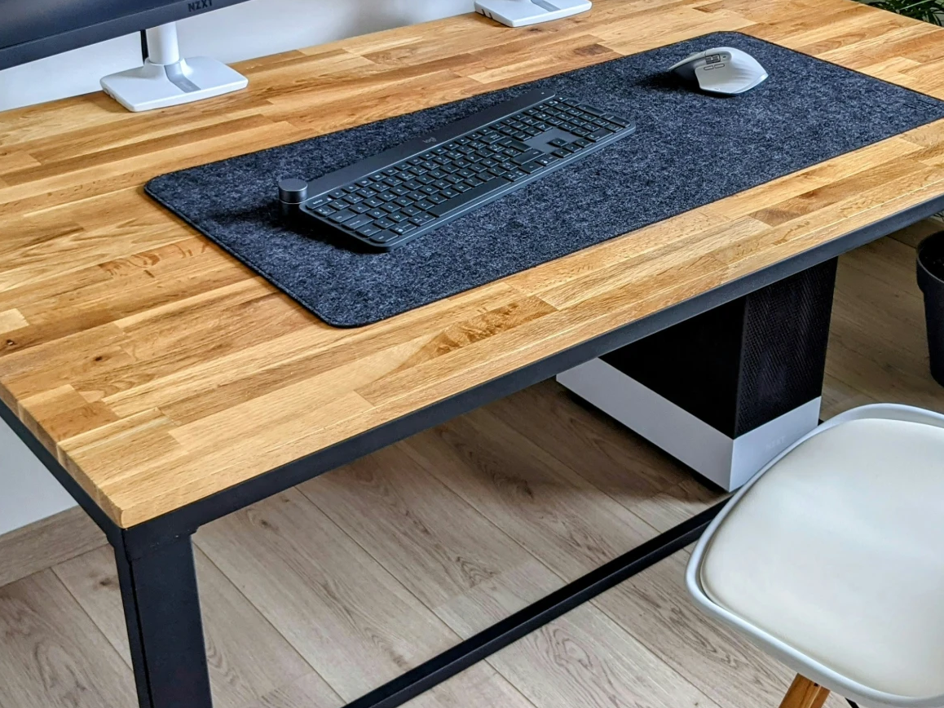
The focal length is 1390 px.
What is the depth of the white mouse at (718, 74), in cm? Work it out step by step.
Opposite edges: (676, 63), (765, 79)
True span ≈ 11.3 cm
Apparent span = √((765 - 676)² + (79 - 63)²) = 90 px
Distance from the camera = focal length · true span / apparent span = 1390 · 11.3 / 90 = 174.5 cm
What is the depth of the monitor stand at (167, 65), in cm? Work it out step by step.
Opposite edges: (150, 28), (232, 91)
True span ≈ 12.6 cm
Apparent span = √((232 - 150)² + (91 - 28)²) = 103 px
Distance from the camera = focal length · true span / apparent span = 1390 · 12.6 / 103 = 170.0 cm
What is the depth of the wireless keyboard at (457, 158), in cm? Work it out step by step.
Opposite edges: (313, 220), (604, 113)
True span ≈ 32.2 cm
Apparent span = √((604 - 313)² + (220 - 113)²) = 310 px
Distance from the camera = focal length · true span / apparent span = 1390 · 32.2 / 310 = 144.4 cm
